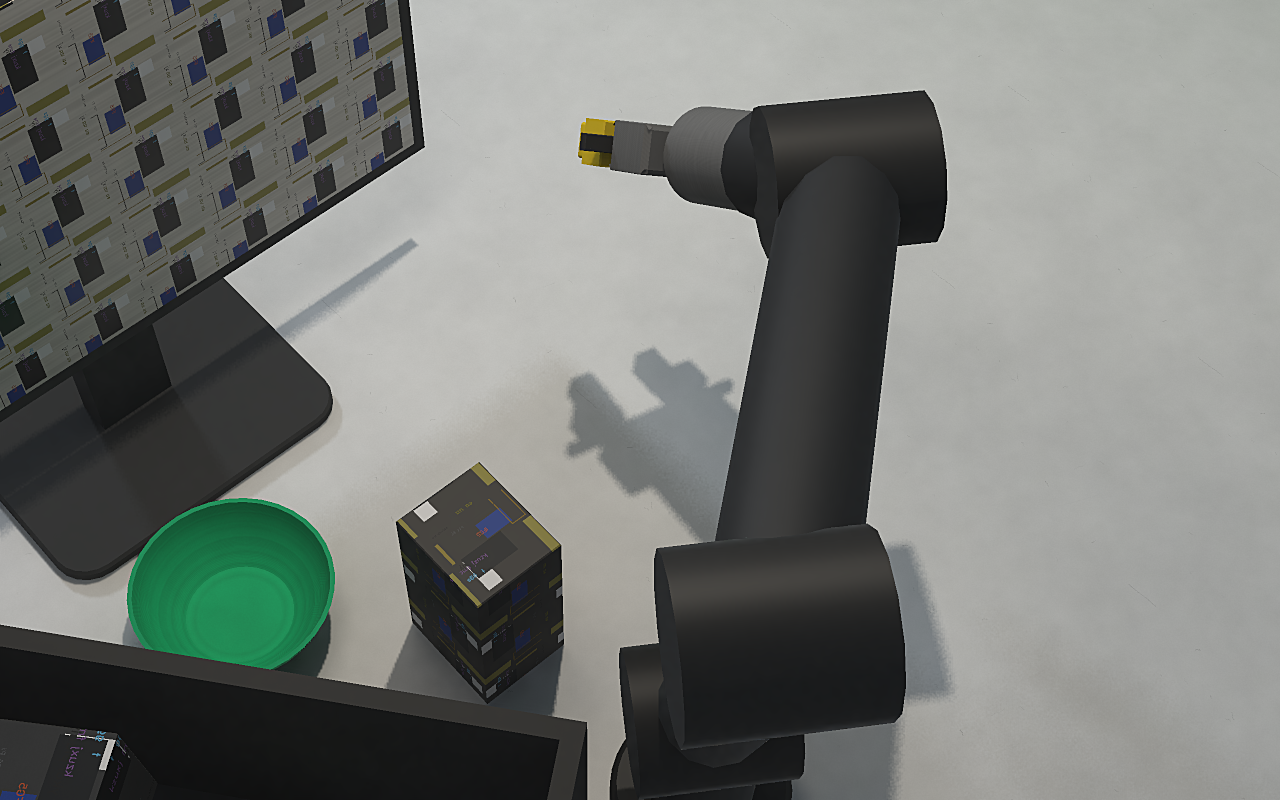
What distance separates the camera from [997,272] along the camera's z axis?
143.6cm

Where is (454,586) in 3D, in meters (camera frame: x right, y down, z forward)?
(-0.108, 0.109, 1.138)

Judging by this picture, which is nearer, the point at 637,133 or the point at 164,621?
the point at 637,133

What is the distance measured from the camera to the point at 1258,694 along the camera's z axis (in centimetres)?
125.0

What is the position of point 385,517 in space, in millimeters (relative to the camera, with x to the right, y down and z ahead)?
(-171, 79, 1309)

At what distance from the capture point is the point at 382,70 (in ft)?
4.184

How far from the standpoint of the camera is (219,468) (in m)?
1.317

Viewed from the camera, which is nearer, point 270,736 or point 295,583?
point 270,736

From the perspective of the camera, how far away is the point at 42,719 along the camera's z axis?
114.2 cm

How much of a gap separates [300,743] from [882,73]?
73.9 centimetres

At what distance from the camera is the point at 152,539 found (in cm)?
124.9

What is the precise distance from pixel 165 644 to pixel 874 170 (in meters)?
0.547

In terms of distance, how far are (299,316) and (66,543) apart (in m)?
0.235

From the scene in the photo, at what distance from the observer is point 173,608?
1.257 m

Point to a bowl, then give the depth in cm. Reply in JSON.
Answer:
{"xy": [232, 584], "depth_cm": 127.4}

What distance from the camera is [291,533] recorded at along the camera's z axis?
4.162 feet

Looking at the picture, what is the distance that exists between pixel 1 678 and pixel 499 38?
684mm

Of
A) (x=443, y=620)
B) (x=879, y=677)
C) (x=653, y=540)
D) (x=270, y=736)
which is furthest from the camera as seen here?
(x=653, y=540)
